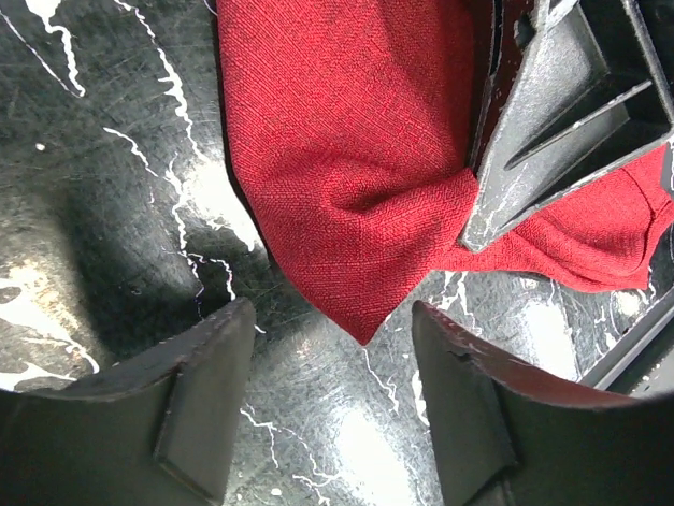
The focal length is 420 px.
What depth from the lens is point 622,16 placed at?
0.118 meters

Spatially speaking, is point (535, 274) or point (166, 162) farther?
point (535, 274)

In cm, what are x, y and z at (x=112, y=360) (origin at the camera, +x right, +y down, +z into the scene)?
(-7.3, 3.5, 13.6)

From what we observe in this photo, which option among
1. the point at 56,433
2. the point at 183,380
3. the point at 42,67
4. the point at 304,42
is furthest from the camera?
the point at 304,42

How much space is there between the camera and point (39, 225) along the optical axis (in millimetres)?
122

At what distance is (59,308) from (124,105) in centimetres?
6.5

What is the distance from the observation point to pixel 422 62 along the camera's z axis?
0.161m

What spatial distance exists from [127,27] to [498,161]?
128mm

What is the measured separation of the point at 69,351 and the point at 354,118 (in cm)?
12.3

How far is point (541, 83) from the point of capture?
5.41 inches

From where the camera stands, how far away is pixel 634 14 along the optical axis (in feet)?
0.381

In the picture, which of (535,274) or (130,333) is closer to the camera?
(130,333)

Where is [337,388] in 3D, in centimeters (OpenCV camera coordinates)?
(0.0, 5.7, 17.6)

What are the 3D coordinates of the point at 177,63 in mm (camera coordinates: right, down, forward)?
(-50, -60, 133)

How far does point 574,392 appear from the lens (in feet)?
0.237

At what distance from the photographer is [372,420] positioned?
18.6 cm

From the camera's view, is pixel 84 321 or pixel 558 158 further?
pixel 558 158

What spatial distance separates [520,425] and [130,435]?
0.061 metres

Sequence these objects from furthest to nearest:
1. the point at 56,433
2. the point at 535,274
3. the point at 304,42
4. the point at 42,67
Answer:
1. the point at 535,274
2. the point at 304,42
3. the point at 42,67
4. the point at 56,433

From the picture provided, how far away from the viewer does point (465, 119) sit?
166 mm

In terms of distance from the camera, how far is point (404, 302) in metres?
0.185

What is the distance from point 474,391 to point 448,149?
10.3 centimetres

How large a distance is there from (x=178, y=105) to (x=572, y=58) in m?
0.129
